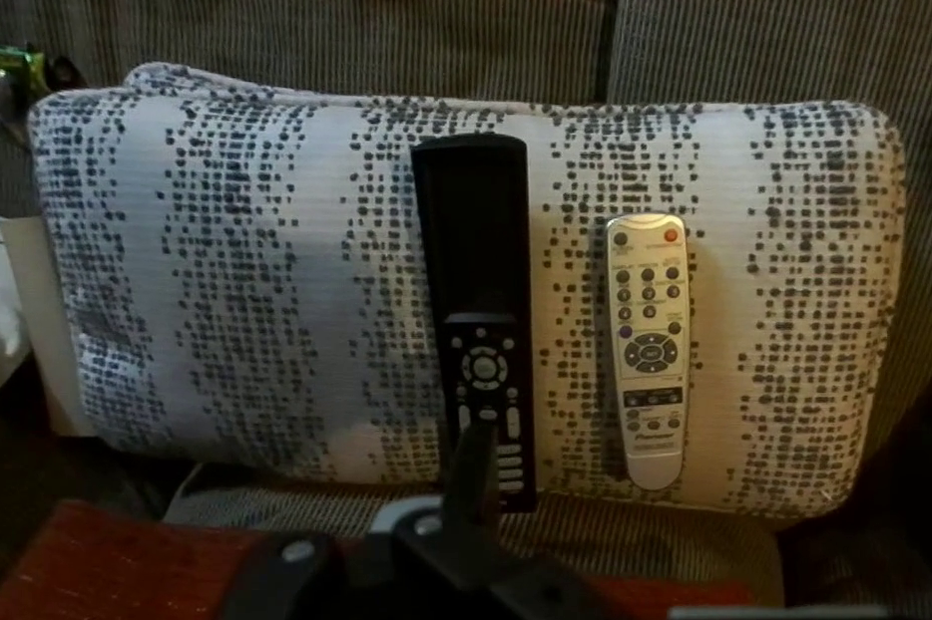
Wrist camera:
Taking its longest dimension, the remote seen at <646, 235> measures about 164 mm.
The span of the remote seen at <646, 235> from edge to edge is 44 mm.
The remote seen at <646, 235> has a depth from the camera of 405 mm.
